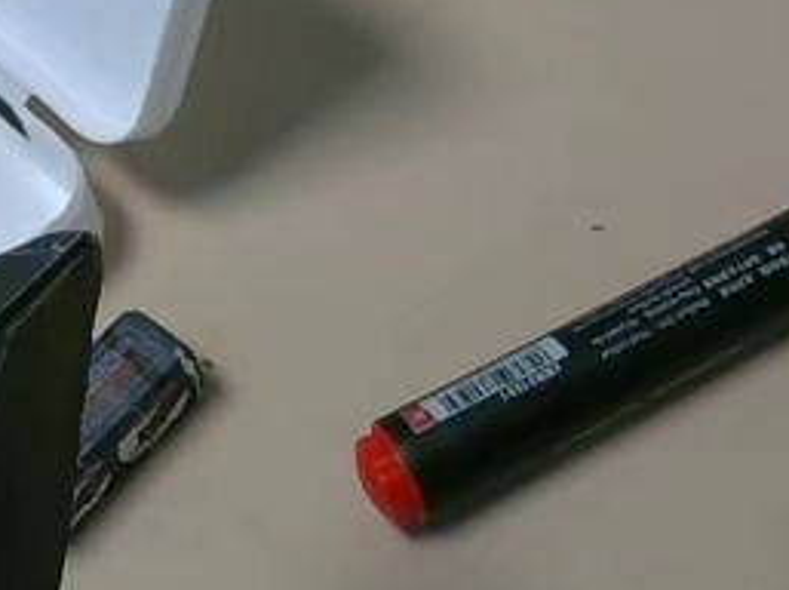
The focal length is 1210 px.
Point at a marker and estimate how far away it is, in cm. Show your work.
Position in the image: (440, 453)
Endpoints: (640, 286), (688, 379)
Apparent size = √((688 − 640)² + (379 − 286)²) = 105 px
True size ≈ 1.7 cm
Depth = focal length × true size / apparent size = 1210 × 1.7 / 105 = 19.6 cm
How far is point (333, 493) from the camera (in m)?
0.202
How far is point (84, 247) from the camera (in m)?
0.111
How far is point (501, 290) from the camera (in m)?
0.223
